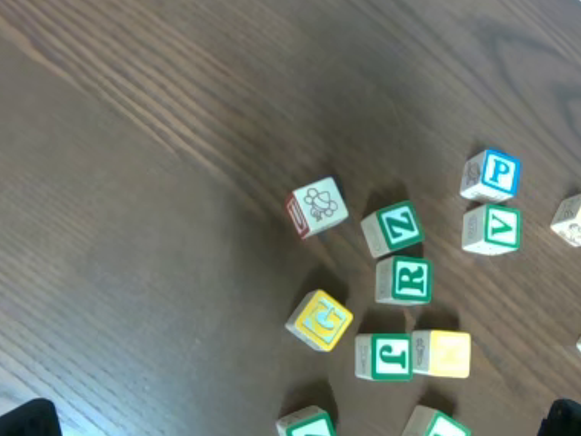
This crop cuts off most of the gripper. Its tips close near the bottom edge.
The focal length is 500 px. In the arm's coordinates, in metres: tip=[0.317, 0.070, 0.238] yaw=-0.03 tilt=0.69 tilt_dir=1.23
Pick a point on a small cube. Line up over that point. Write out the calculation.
Small cube: at (305, 429)
Going straight down, the gripper lands at: (204, 372)
Error right in the picture ≈ 0.061 m
Error up in the picture ≈ -0.033 m
Picture right, in the arm's axes = (cos(yaw), sin(yaw)) = (cos(-0.03), sin(-0.03)) = (1.000, -0.030)
Picture up, in the arm's axes = (-sin(yaw), cos(yaw)) = (0.030, 1.000)
Move = error right × picture right + error up × picture up = 0.061 × (1.000, -0.030) + (-0.033) × (0.030, 1.000) = (0.060, -0.035) m
New position = tip + move = (0.317, 0.070) + (0.060, -0.035) = (0.377, 0.035) m
Length of the move = √(0.060² + (-0.035)²) = 0.069 m
Lined up before the move (within 0.02 m)? 0.069 ≥ 0.02, so no
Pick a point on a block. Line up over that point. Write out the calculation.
Block: at (318, 322)
Going straight down, the gripper lands at: (204, 372)
Error right in the picture ≈ 0.069 m
Error up in the picture ≈ 0.033 m
Picture right, in the arm's axes = (cos(yaw), sin(yaw)) = (cos(-0.03), sin(-0.03)) = (1.000, -0.030)
Picture up, in the arm's axes = (-sin(yaw), cos(yaw)) = (0.030, 1.000)
Move = error right × picture right + error up × picture up = 0.069 × (1.000, -0.030) + 0.033 × (0.030, 1.000) = (0.070, 0.031) m
New position = tip + move = (0.317, 0.070) + (0.070, 0.031) = (0.387, 0.101) m
Length of the move = √(0.070² + 0.031²) = 0.077 m
Lined up before the move (within 0.02 m)? 0.077 ≥ 0.02, so no
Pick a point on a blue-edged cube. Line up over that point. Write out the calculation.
Blue-edged cube: at (493, 170)
Going straight down, the gripper lands at: (204, 372)
Error right in the picture ≈ 0.203 m
Error up in the picture ≈ 0.147 m
Picture right, in the arm's axes = (cos(yaw), sin(yaw)) = (cos(-0.03), sin(-0.03)) = (1.000, -0.030)
Picture up, in the arm's axes = (-sin(yaw), cos(yaw)) = (0.030, 1.000)
Move = error right × picture right + error up × picture up = 0.203 × (1.000, -0.030) + 0.147 × (0.030, 1.000) = (0.207, 0.141) m
New position = tip + move = (0.317, 0.070) + (0.207, 0.141) = (0.524, 0.211) m
Length of the move = √(0.207² + 0.141²) = 0.250 m
Lined up before the move (within 0.02 m)? 0.250 ≥ 0.02, so no
